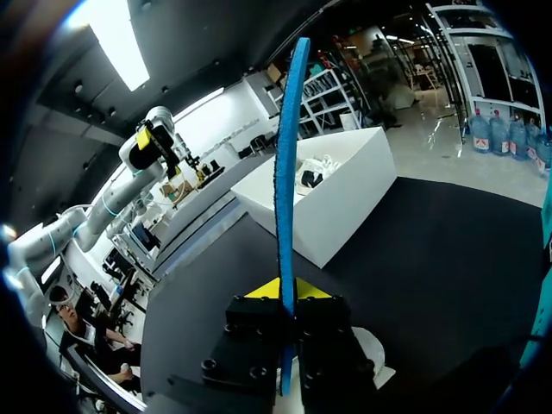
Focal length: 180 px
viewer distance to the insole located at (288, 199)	72 mm
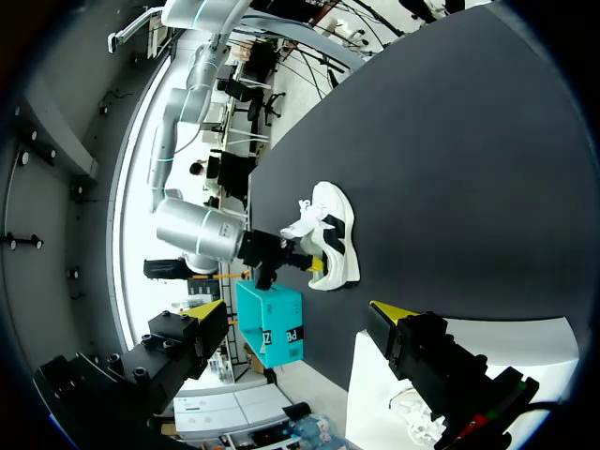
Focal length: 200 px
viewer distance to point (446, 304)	266 mm
